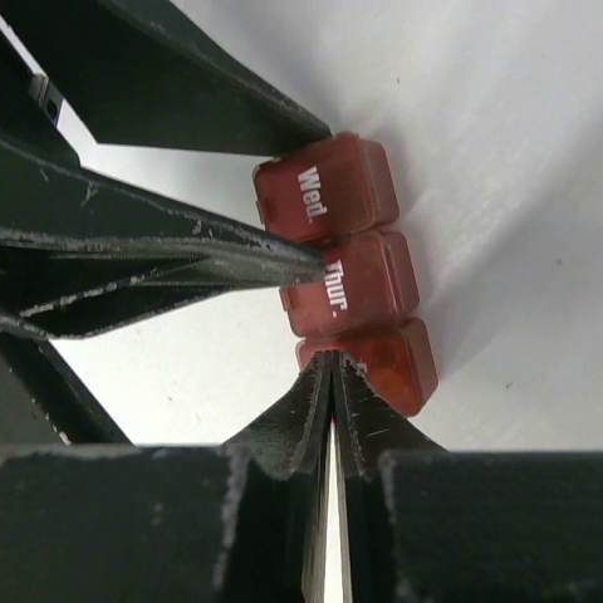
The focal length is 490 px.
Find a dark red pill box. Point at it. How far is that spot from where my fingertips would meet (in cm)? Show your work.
Where the fingertips would meet: pixel (332, 360), depth ≈ 14.9 cm
Dark red pill box: pixel (328, 191), depth ≈ 14.3 cm
Ahead = object depth - fingertip depth = 14.3 - 14.9 = -0.6 cm
Right of the fingertips ≈ -0.1 cm
Down from the fingertips ≈ -5.0 cm
Total distance = √(ahead² + right² + down²) = √((-0.6)² + (-0.1)² + (-5.0)²) = 5.0 cm
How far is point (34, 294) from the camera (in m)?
0.120
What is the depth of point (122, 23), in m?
0.113
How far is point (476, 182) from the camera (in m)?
0.145
